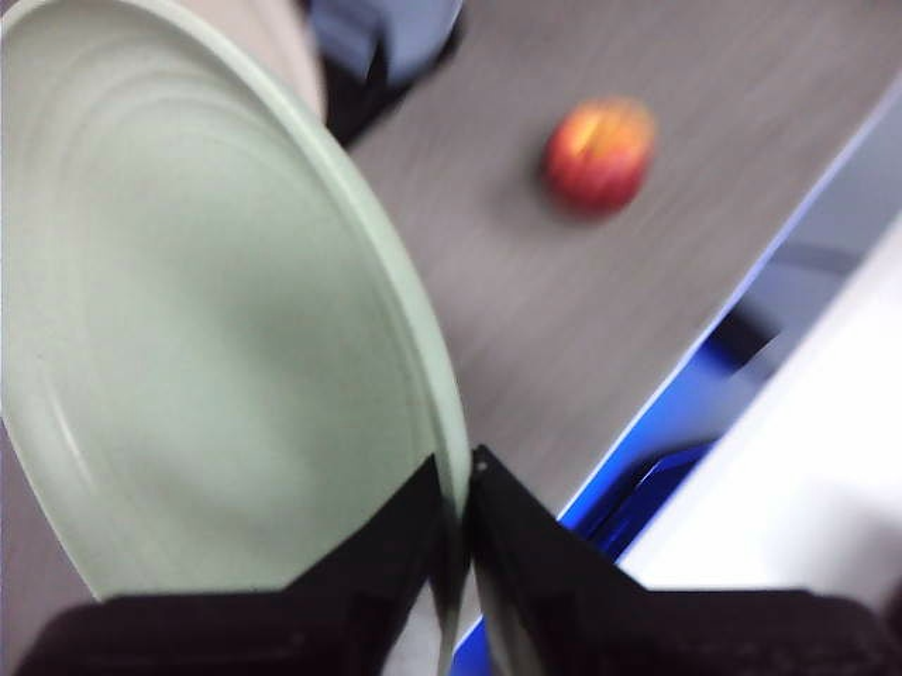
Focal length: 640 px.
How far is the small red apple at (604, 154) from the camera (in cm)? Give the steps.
True size ≈ 7.1 cm
Edges: (547, 147), (648, 161)
Size in pixels = √((648 − 547)² + (161 − 147)²) = 102 px
Depth = focal length × true size / size in pixels = 640 × 7.1 / 102 = 44.5 cm
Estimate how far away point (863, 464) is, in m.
0.418
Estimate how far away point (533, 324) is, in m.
0.460
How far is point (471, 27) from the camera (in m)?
0.571
